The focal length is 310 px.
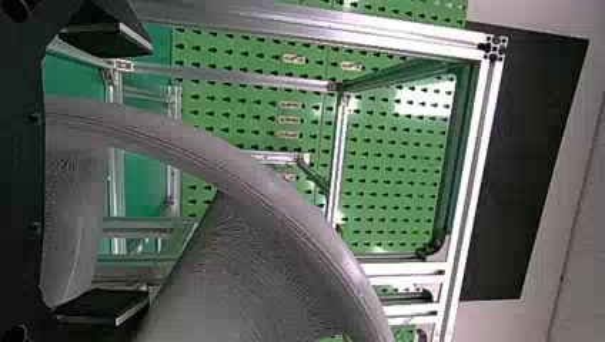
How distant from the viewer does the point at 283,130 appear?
105.5 cm

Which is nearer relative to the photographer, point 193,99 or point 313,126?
point 193,99

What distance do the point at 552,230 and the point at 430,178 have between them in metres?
0.844

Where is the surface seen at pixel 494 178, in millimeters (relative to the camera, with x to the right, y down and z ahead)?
(843, 25, 1339)

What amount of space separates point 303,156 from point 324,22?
32.96 inches

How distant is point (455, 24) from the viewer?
1.097 meters

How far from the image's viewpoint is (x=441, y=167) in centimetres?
118.7

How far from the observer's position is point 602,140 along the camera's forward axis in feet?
4.663

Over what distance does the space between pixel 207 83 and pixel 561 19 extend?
4.830 ft

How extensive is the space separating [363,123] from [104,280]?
98.4 cm

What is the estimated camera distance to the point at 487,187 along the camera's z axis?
1340 millimetres

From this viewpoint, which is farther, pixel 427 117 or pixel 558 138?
pixel 558 138

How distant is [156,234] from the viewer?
1.195ft

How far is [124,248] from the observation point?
0.611m

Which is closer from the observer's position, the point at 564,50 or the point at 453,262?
the point at 453,262

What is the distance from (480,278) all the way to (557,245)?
18.22 inches

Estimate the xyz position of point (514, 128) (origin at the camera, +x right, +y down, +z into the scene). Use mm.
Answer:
(910, -189, 1306)

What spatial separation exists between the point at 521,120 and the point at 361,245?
878mm

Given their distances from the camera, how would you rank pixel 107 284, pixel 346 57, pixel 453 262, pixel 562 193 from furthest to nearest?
pixel 562 193, pixel 346 57, pixel 453 262, pixel 107 284

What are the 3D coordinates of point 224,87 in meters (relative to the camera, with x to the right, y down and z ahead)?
(-0.250, -0.278, 0.998)

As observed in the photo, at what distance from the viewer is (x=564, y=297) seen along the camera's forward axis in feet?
5.170

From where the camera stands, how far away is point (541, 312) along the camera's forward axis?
1595 mm

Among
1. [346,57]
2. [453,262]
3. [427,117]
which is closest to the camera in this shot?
[453,262]
